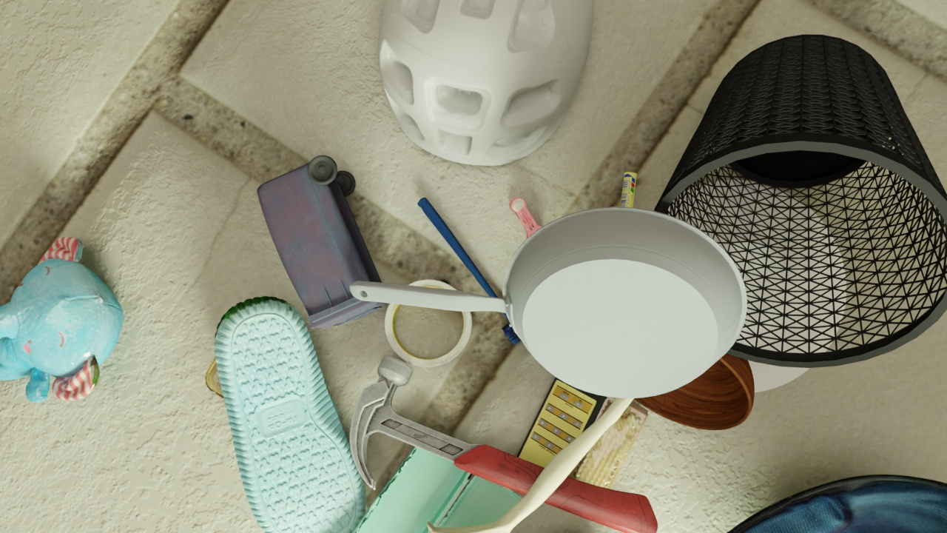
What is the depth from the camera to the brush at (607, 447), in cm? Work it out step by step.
Edge pixels: (644, 408), (589, 483)
Actual size across the line of sight ≈ 9.7 cm
Apparent size = √((644 − 589)² + (483 − 408)²) = 93 px
Focal length ≈ 680 px
Depth = focal length × actual size ÷ apparent size = 680 × 9.7 ÷ 93 = 70.9 cm
